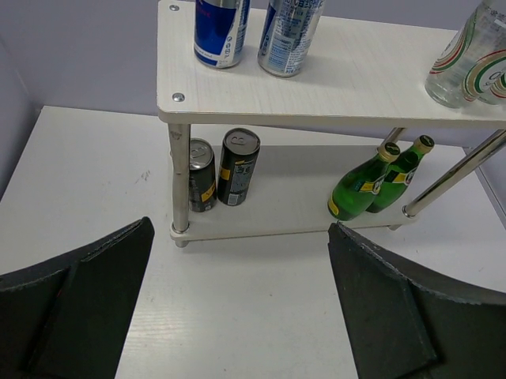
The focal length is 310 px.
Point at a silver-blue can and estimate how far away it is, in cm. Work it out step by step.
Pixel: (292, 20)
Opposite edges: (263, 30), (311, 40)
Size in the image = √((311 - 263)² + (40 - 30)²) = 49 px
Physical size ≈ 5.0 cm
Distance = focal length × physical size / size in the image = 310 × 5.0 / 49 = 31.6 cm
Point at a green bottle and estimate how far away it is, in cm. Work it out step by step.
Pixel: (356, 191)
Opposite edges: (353, 169), (377, 192)
Size in the image = √((377 - 353)² + (192 - 169)²) = 33 px
Physical size ≈ 5.4 cm
Distance = focal length × physical size / size in the image = 310 × 5.4 / 33 = 50.7 cm
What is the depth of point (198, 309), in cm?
52.6
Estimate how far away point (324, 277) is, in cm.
59.6
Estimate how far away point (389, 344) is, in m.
0.084
